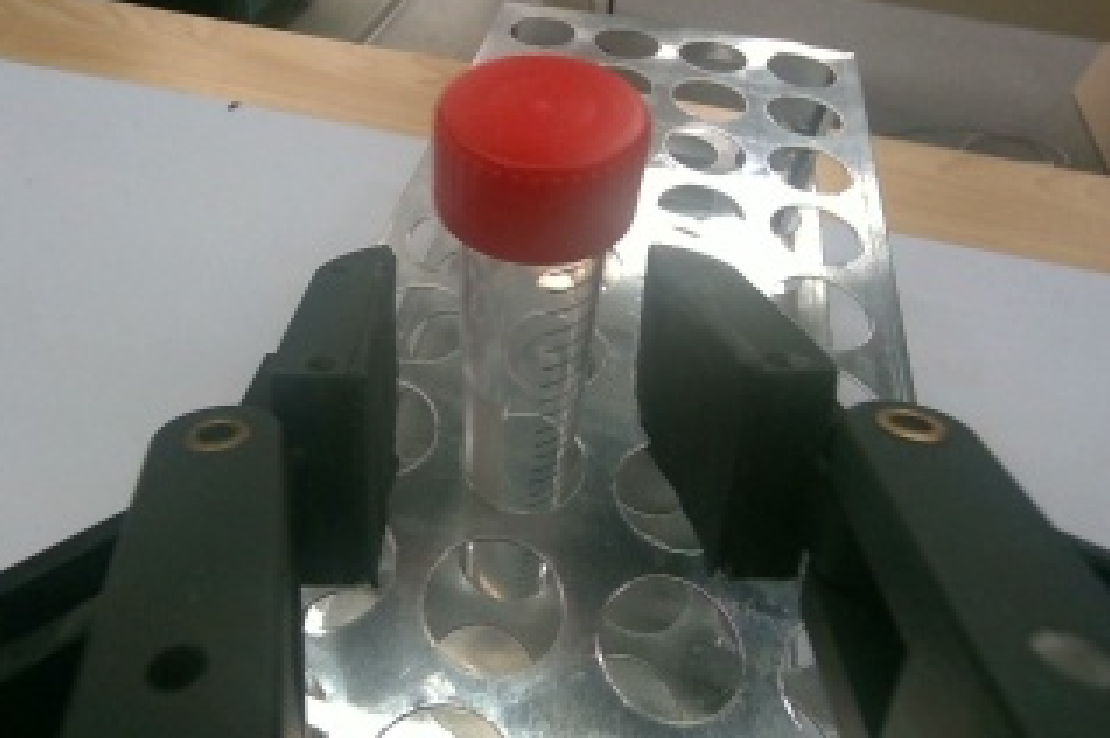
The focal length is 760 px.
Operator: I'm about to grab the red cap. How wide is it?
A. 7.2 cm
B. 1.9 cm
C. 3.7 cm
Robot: B
